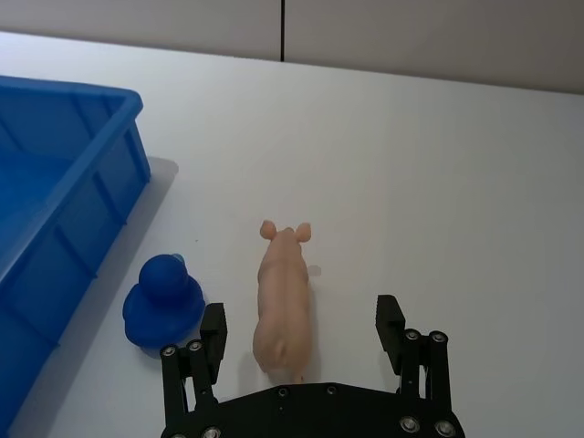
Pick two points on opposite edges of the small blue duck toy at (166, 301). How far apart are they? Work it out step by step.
True span ≈ 4.9 cm
Endpoints: (142, 347), (186, 266)
Span in the image = √((186 - 142)² + (347 - 266)²) = 92 px
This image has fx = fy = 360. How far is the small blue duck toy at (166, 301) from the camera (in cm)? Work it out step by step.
Depth = focal length × true span / span in the image = 360 × 4.9 / 92 = 19.2 cm
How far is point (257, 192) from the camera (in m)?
0.300
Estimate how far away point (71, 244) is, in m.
0.210
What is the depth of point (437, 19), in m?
0.402
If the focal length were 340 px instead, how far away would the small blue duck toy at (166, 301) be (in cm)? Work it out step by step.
Depth = focal length × true span / span in the image = 340 × 4.9 / 92 = 18.1 cm
